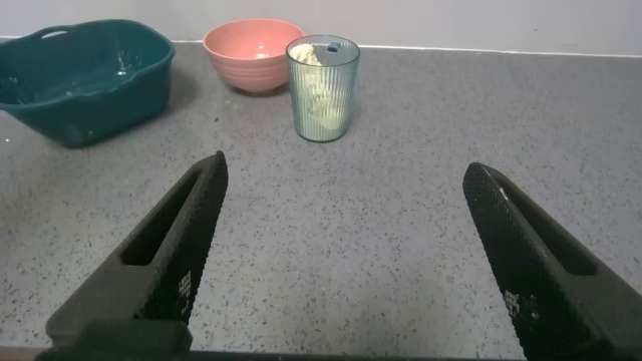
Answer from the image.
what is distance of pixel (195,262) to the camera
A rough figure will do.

About 0.09 m.

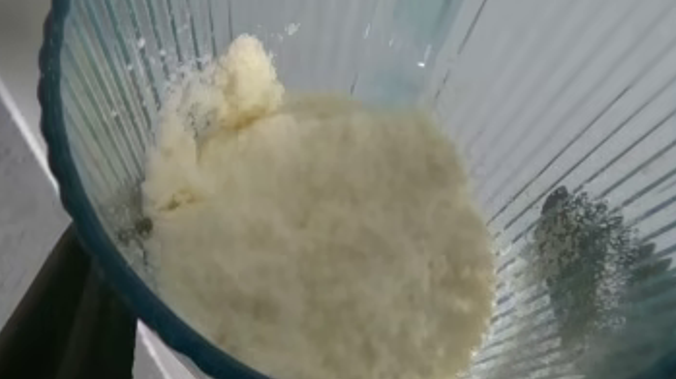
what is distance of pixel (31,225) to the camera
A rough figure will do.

About 0.35 m.

